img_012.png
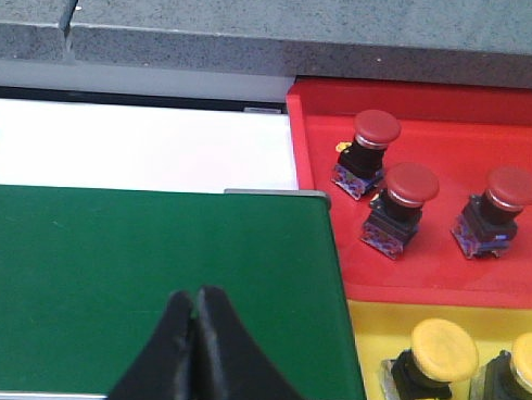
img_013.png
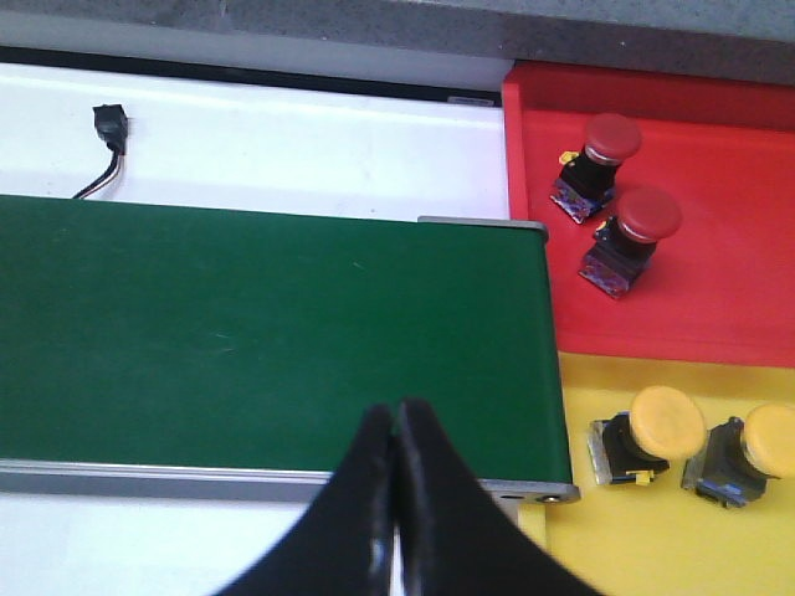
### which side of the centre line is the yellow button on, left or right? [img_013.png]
right

